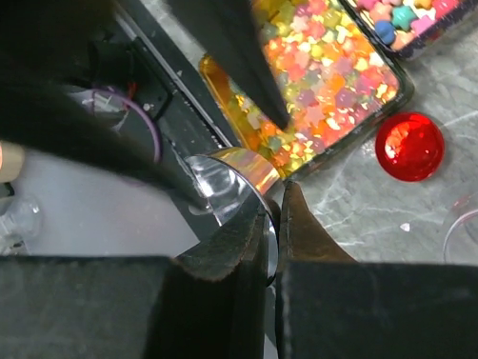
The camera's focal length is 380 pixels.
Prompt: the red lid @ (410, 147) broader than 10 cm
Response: Nope

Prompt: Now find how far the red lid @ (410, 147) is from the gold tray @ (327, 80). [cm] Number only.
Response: 10.9

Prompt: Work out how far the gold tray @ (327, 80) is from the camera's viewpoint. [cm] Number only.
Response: 39.1

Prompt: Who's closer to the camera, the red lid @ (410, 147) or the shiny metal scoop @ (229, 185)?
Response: shiny metal scoop

